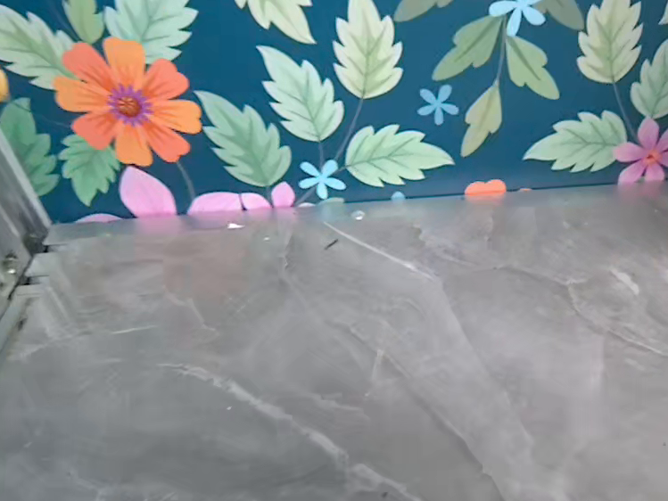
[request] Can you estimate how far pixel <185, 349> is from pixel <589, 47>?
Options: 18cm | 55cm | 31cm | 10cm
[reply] 31cm
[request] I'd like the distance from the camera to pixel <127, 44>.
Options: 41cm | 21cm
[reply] 41cm
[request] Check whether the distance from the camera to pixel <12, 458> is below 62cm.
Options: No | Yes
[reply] Yes
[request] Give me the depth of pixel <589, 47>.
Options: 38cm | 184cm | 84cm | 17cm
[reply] 38cm
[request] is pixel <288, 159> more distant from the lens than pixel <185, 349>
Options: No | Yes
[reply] Yes
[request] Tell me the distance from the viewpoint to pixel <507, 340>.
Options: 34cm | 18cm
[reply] 34cm
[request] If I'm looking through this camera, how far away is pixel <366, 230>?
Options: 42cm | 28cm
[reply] 42cm
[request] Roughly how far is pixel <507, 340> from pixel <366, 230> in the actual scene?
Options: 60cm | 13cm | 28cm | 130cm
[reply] 13cm
